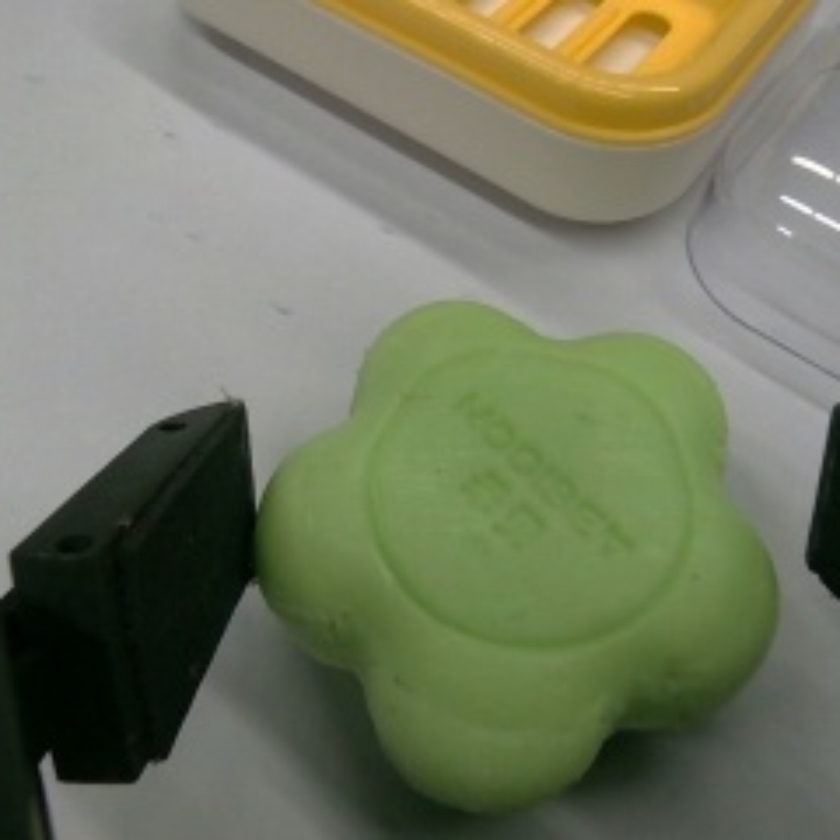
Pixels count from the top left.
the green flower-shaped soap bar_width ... 58 mm.
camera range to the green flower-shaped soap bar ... 86 mm.
